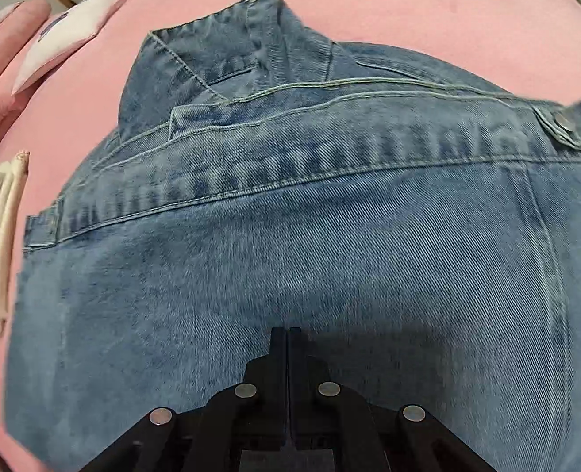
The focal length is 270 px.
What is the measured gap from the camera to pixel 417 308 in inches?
4.67

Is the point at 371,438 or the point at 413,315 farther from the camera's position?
the point at 413,315

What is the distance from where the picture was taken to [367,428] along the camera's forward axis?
0.061 metres

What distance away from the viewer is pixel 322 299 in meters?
0.133

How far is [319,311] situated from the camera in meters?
0.132

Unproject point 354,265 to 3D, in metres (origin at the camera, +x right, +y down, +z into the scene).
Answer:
(0.032, 0.014, 0.132)

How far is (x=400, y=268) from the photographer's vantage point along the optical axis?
126mm

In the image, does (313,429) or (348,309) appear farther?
(348,309)

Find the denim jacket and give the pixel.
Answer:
(295,254)

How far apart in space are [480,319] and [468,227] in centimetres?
4.9

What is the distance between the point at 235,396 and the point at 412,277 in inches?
3.80

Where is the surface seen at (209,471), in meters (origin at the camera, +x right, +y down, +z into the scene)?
(-0.020, 0.056, 0.045)

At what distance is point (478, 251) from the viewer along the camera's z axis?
11.8cm

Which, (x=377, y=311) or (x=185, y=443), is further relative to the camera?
(x=377, y=311)

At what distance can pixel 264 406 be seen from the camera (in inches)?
2.99

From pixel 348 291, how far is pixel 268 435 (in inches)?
3.21

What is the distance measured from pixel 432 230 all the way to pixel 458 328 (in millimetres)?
52

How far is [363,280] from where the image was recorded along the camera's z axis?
0.129 m
